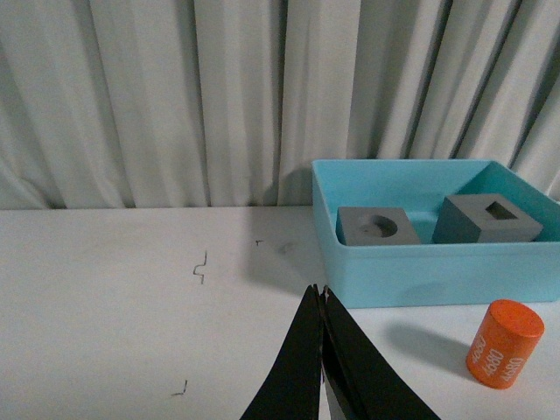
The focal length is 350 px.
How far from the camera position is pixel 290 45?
469 millimetres

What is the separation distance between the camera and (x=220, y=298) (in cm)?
44.9

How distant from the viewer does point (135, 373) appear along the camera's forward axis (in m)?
0.358

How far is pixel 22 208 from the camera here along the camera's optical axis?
2.040 feet

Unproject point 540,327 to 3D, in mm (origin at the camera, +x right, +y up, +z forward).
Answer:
(230, -100, 306)

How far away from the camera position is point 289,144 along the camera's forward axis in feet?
1.841

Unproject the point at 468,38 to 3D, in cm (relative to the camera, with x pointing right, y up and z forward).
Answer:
(26.2, 24.6, 48.0)

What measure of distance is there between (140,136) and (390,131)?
15.64 inches

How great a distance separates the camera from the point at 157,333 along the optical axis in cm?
40.0

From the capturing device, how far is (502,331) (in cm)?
31.0

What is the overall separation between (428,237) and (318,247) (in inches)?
7.24

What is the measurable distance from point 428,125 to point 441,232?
0.572ft

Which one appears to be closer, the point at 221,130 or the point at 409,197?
the point at 221,130

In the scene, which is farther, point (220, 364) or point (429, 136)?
point (429, 136)

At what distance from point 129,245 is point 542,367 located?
550 millimetres

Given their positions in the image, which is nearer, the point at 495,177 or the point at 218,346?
the point at 218,346

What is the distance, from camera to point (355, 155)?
1.963 ft

